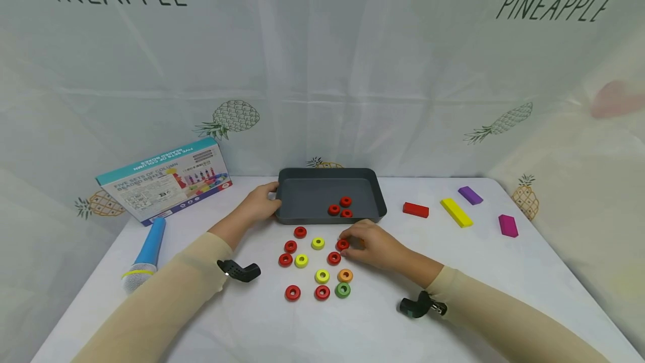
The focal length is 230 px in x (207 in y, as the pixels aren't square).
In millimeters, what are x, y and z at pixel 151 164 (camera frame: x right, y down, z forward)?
(-336, -36, 453)

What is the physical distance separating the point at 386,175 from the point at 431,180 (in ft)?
0.45

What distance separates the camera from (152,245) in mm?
477

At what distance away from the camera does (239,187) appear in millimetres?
641

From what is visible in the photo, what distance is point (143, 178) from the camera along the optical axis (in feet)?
1.49

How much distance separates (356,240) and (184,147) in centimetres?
43.8

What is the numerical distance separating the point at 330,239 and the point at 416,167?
13.49 inches

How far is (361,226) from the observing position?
0.48 metres

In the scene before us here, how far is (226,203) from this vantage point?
0.63 metres

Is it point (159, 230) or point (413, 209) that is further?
point (413, 209)

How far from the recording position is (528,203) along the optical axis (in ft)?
2.00

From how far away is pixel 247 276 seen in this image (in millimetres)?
396

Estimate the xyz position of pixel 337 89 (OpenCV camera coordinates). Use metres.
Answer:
(0.030, -0.189, 0.427)

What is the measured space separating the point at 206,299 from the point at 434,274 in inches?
14.86

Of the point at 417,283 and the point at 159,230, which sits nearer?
the point at 417,283

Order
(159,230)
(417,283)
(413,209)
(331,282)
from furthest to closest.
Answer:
(413,209)
(159,230)
(331,282)
(417,283)

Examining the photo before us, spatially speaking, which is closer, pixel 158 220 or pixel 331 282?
pixel 331 282

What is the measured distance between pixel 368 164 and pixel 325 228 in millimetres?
230

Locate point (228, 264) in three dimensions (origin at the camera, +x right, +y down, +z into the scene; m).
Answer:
(-0.161, 0.159, 0.397)

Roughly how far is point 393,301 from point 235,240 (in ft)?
1.05

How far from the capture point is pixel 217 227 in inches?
16.41

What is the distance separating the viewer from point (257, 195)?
0.49 metres

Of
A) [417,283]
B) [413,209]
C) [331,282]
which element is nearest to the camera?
[417,283]
